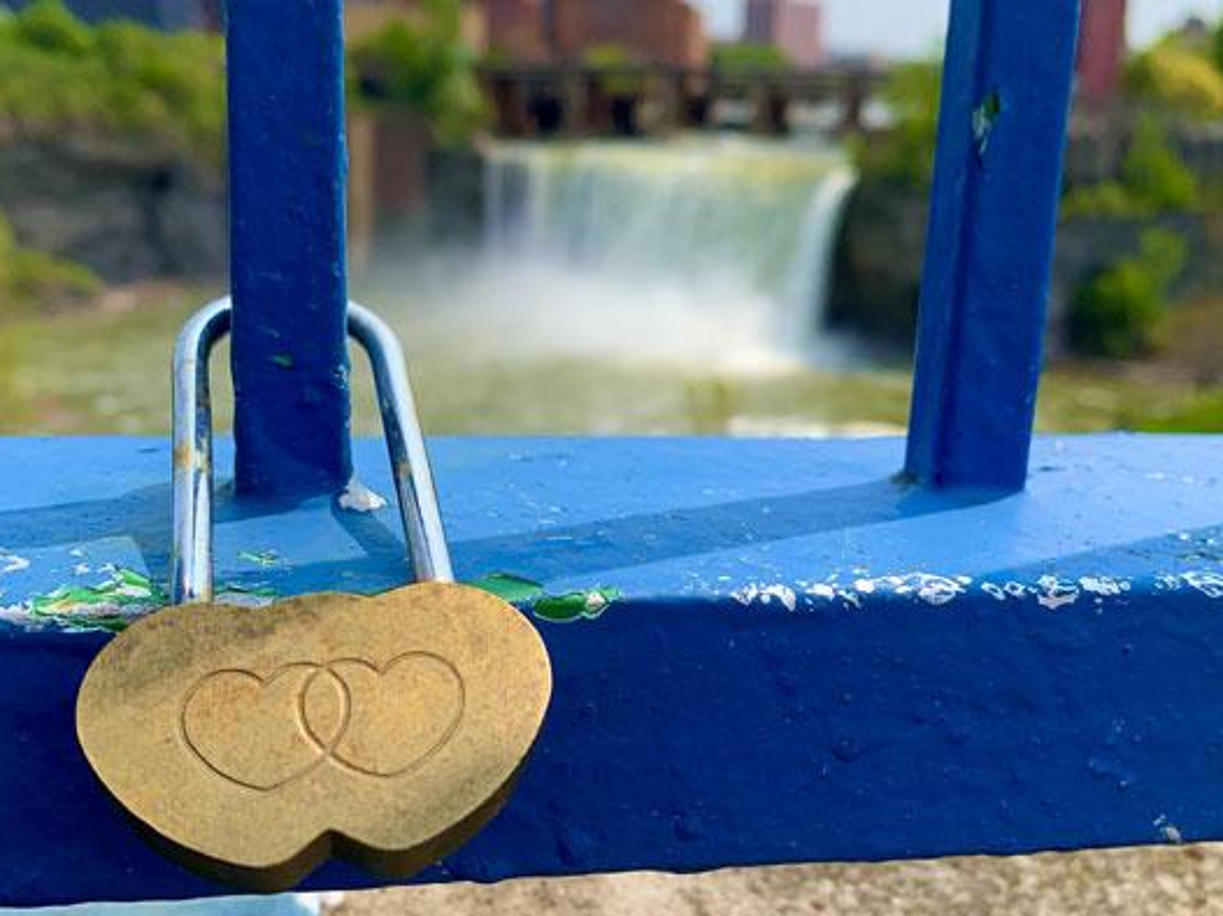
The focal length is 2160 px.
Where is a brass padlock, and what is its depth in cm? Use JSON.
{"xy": [315, 687], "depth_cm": 29.9}
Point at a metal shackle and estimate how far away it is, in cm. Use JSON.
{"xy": [201, 449], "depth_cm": 33.3}
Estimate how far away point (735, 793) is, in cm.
33.9
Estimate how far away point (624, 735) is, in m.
0.334
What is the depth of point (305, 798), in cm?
28.9
